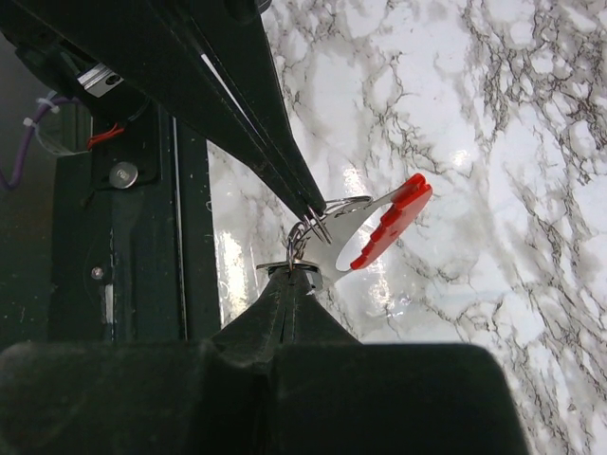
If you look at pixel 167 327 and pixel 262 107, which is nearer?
pixel 262 107

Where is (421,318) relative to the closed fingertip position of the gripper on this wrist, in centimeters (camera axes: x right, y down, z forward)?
(10.6, 5.7, 17.1)

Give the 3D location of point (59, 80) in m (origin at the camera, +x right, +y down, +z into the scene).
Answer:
(-0.205, -0.124, 0.306)

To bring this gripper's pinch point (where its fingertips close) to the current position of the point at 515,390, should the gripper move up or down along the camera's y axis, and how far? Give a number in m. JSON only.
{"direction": "down", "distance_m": 0.110}

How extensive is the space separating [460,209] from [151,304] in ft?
0.98

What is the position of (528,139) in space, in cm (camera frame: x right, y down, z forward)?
(21.7, -8.8, 36.0)

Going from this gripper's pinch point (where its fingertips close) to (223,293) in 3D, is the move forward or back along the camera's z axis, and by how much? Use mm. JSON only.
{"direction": "forward", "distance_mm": 192}

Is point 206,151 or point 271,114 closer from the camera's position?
point 271,114

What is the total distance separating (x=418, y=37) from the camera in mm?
406

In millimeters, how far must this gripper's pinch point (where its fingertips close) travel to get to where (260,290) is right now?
197

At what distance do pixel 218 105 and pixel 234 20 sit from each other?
0.02m

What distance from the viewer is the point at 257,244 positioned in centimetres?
35.2

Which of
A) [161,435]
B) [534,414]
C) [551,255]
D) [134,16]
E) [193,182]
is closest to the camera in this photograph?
[161,435]

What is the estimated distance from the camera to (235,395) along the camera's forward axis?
0.159 ft

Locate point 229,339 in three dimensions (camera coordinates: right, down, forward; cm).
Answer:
(-1.7, 2.4, 8.1)

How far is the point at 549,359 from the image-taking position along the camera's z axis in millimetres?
302

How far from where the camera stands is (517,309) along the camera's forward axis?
12.43 inches

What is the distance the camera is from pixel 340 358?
0.03 m

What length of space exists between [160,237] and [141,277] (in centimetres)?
4.2

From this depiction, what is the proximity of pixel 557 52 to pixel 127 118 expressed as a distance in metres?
0.46

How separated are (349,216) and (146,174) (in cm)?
28.5

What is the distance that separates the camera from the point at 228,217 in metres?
0.36

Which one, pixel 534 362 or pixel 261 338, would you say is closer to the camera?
pixel 261 338

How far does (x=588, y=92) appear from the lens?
0.37 meters

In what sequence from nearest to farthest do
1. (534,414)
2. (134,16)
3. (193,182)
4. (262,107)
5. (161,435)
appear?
(161,435)
(134,16)
(262,107)
(534,414)
(193,182)

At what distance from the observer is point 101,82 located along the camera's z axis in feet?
0.45

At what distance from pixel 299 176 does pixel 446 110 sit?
1.002ft
